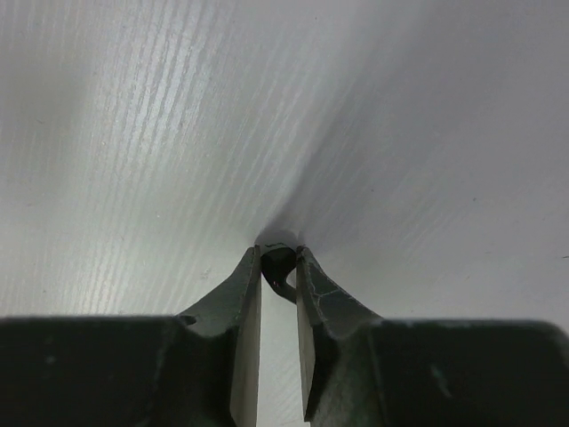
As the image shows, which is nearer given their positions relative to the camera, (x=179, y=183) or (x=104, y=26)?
(x=104, y=26)

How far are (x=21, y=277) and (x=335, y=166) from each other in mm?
158

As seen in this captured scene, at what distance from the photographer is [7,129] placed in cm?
13.0

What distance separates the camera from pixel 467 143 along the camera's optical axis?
0.125 meters

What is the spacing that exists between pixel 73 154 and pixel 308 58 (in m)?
0.096

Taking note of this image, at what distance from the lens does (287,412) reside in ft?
0.686

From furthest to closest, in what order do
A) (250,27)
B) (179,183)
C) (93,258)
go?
(93,258) > (179,183) > (250,27)

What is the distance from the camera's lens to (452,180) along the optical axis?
132 mm

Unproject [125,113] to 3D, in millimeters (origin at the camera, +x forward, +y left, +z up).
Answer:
(125, 58, 37)

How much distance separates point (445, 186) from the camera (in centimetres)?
13.3

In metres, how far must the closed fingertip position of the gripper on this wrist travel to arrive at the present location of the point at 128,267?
0.072

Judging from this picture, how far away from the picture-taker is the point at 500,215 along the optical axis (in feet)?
0.454

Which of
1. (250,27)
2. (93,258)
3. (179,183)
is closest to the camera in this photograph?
(250,27)

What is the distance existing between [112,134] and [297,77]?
0.236ft

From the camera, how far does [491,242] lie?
0.474 ft

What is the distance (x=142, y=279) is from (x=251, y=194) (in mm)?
70

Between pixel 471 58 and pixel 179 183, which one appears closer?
pixel 471 58

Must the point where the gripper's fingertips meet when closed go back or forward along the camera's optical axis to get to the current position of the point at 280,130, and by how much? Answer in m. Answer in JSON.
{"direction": "back", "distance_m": 0.024}

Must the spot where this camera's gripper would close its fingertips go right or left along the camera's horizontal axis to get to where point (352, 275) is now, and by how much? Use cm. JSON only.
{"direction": "right", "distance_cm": 3.2}

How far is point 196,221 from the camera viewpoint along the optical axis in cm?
14.6

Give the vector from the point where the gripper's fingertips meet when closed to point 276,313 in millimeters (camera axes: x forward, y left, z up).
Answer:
(20, 2, -31)

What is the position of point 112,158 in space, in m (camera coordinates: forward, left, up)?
(0.134, 0.067, 0.022)

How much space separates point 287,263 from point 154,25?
0.326ft

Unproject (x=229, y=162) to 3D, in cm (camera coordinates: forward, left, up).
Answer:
(13.3, 2.1, 2.0)

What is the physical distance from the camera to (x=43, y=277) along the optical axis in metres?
0.166

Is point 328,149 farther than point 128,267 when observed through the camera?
No

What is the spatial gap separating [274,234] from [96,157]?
77 mm
